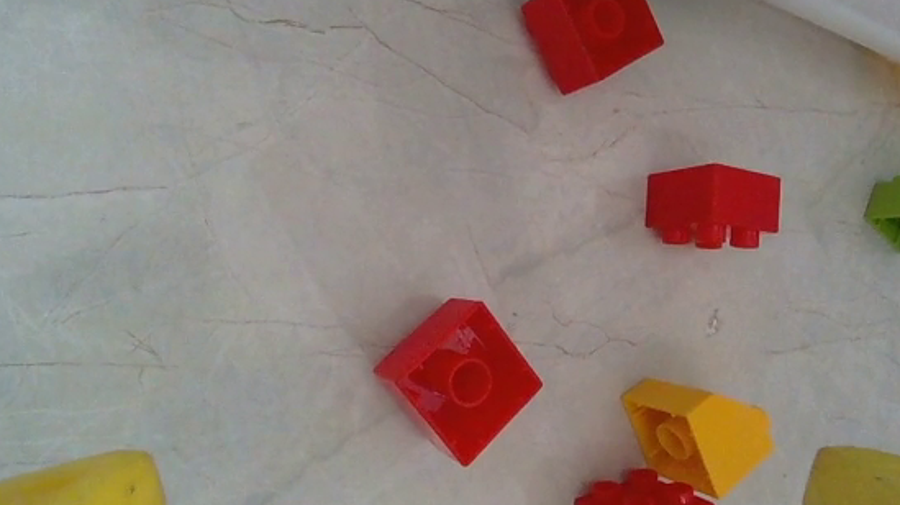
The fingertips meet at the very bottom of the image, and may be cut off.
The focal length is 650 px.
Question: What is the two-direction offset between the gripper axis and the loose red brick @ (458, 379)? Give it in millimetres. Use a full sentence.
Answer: It's 6 millimetres left and 38 millimetres down in the gripper's frame.

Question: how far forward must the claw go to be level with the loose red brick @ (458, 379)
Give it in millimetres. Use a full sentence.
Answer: Moving straight along its axis, the tool tip reaches the level of the loose red brick @ (458, 379) after 73 millimetres.

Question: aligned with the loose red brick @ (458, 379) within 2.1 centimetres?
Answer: no

